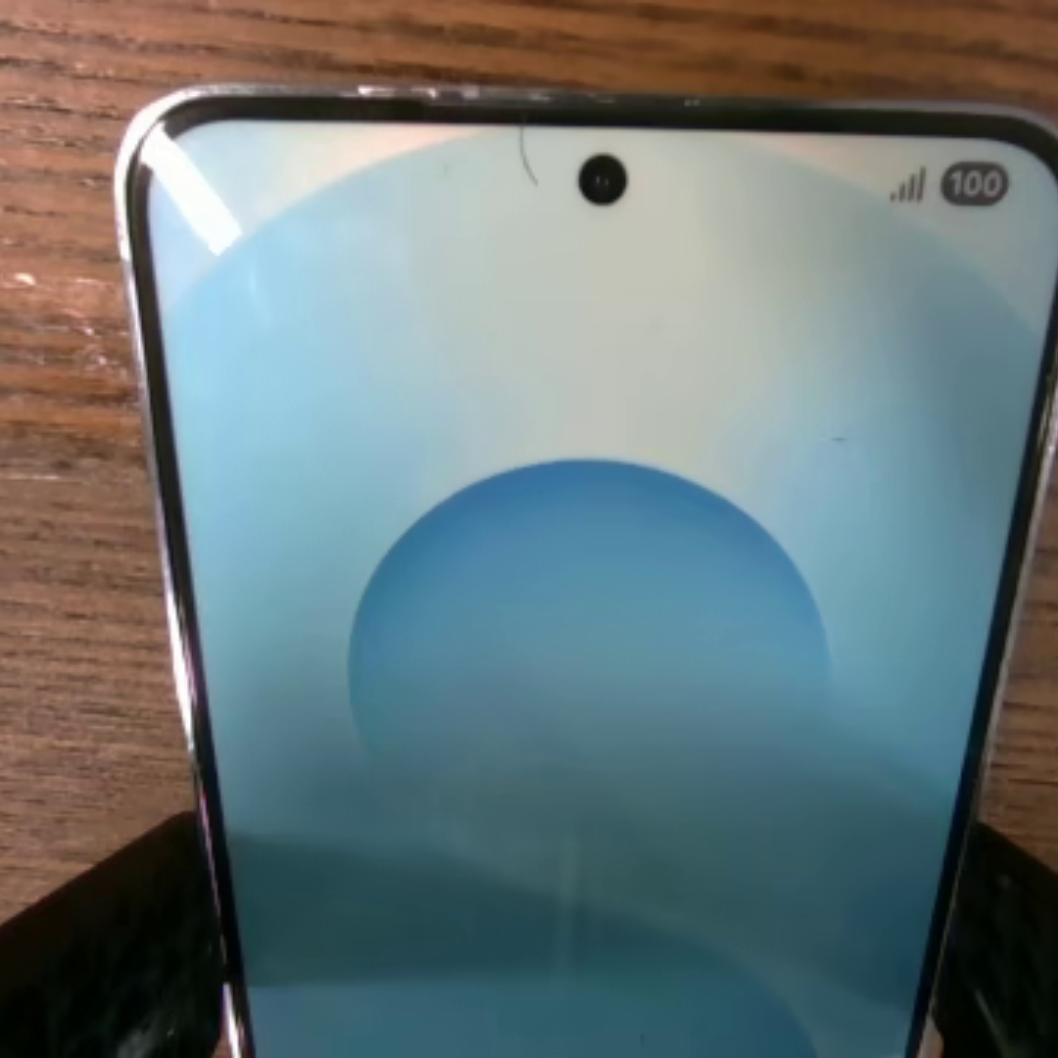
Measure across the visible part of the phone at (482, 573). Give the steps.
Real span ≈ 6.9 cm
Endpoints: (166, 573), (1021, 573)
Span in the image = 1021 - 166 = 855 px
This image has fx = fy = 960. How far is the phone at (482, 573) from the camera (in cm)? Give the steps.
Distance from the camera = focal length × real span / span in the image = 960 × 6.9 / 855 = 7.7 cm
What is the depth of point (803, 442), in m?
0.074
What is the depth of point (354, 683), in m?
0.081
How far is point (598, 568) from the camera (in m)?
0.078
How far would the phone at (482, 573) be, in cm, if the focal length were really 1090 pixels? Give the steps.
Distance from the camera = focal length × real span / span in the image = 1090 × 6.9 / 855 = 8.8 cm
